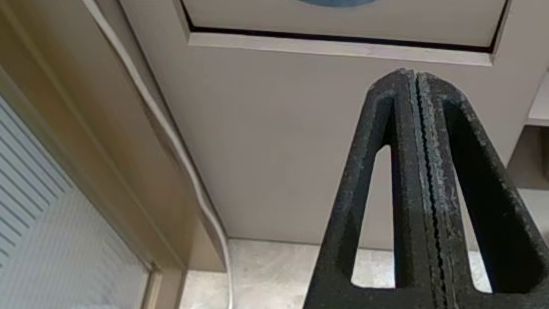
Between the spot at [243, 61] and the spot at [276, 236], which is nearer the lens?
The spot at [243, 61]
what depth is the spot at [335, 25] at
In centimeters, please.
63.3 cm
So how far away from us is the spot at [324, 20] in this picture? In centimeters, please.
62.8 cm
